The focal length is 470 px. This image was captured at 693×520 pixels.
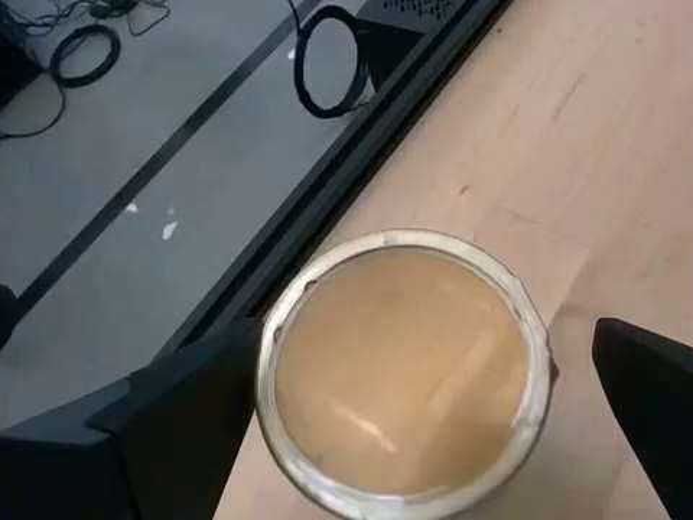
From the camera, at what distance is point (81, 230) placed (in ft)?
4.775

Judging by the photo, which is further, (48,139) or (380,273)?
(48,139)

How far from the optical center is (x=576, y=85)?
239 millimetres

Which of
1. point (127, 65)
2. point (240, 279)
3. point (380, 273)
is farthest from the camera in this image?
point (127, 65)

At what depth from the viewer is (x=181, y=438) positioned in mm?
75

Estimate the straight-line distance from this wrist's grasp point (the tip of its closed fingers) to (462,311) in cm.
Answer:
1.8

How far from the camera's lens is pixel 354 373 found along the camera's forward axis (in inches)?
3.72

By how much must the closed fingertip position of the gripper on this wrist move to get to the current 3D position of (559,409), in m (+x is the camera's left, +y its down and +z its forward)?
(-0.064, 0.038, 0.068)

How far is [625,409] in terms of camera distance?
0.090 metres

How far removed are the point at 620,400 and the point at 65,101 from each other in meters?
2.044

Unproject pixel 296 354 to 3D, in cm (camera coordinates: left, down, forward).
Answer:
(1.0, 1.9, 9.7)

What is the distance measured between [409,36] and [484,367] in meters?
0.726

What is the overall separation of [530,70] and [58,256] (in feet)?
4.966

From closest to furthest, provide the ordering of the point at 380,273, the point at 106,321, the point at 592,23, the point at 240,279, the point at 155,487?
the point at 155,487 < the point at 380,273 < the point at 240,279 < the point at 592,23 < the point at 106,321

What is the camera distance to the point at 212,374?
8.3 cm

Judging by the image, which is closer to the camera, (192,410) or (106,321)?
(192,410)

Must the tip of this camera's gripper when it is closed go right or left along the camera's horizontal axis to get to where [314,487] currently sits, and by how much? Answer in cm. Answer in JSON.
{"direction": "left", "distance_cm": 2.5}

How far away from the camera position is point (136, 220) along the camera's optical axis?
55.78 inches

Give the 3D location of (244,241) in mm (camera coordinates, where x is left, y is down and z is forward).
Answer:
(268, -48, 1278)

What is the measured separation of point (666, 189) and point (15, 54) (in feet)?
7.156

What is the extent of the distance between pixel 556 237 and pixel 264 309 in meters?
0.139

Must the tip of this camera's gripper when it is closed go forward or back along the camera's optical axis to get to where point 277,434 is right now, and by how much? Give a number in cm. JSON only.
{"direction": "back", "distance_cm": 1.9}

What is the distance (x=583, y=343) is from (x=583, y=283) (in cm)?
2.7

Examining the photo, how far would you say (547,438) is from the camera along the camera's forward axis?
0.172 meters

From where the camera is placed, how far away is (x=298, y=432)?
3.50 inches

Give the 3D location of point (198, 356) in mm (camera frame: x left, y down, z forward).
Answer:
(26, 17, 85)

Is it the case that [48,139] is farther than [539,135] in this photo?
Yes
